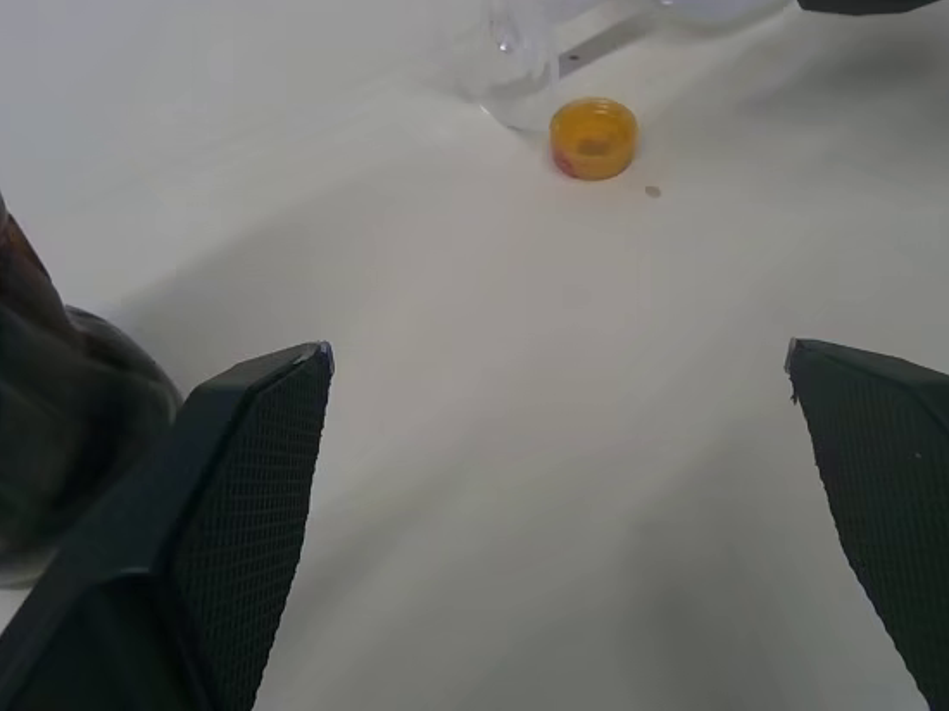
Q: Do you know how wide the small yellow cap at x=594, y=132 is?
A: Probably around 2.8 cm.
